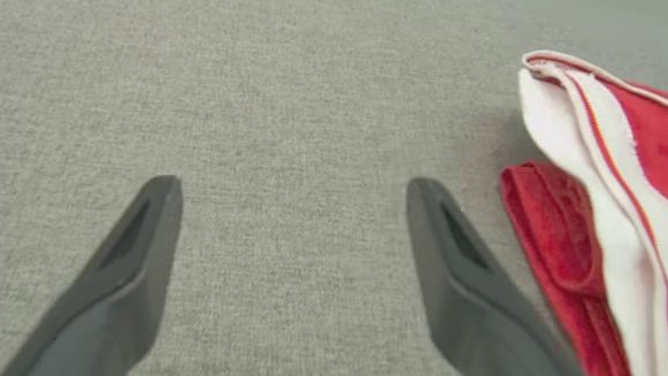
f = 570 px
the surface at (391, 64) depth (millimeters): 271
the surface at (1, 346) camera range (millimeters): 140
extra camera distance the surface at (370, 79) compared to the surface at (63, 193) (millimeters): 79
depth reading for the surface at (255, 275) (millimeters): 172
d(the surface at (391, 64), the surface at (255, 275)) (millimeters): 141
